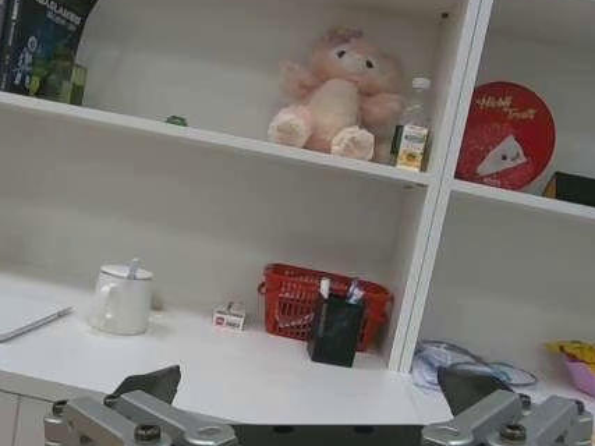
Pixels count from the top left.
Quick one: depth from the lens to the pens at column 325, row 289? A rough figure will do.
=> The camera is separated from the pens at column 325, row 289 by 0.96 m.
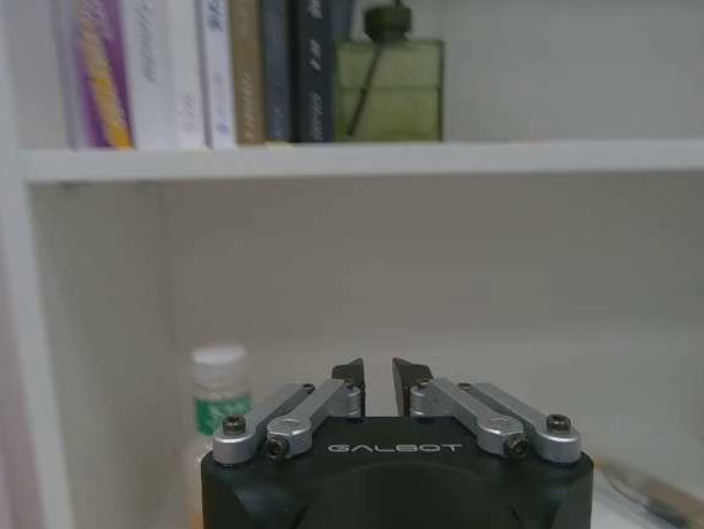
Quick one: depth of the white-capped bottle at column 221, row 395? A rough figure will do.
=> The camera is separated from the white-capped bottle at column 221, row 395 by 0.34 m.
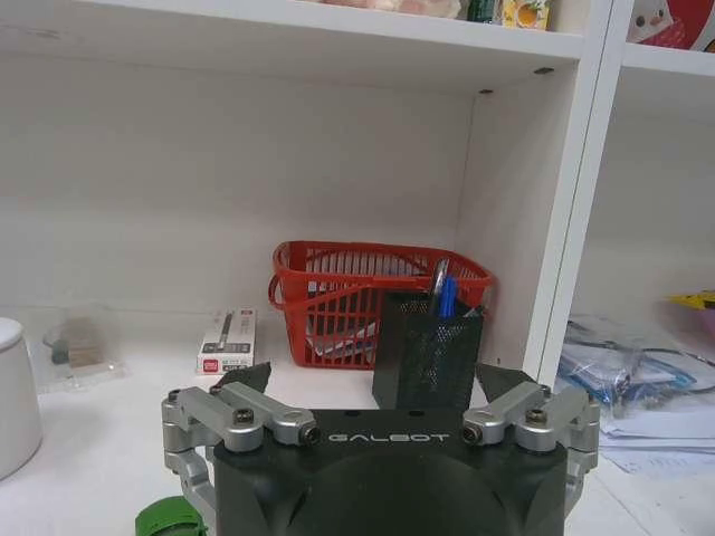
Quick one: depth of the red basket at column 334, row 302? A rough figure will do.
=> The camera is separated from the red basket at column 334, row 302 by 0.46 m.
